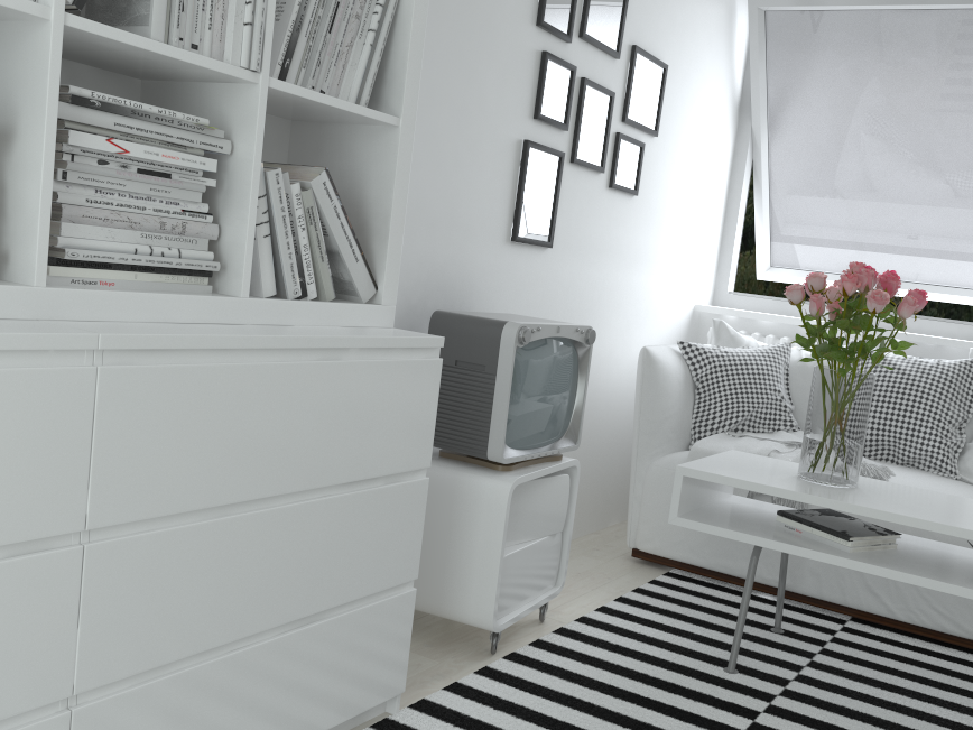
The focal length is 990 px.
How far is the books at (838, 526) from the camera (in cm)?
267.7
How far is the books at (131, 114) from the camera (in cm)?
160.9
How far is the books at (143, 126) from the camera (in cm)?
161.3
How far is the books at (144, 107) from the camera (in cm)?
159.6
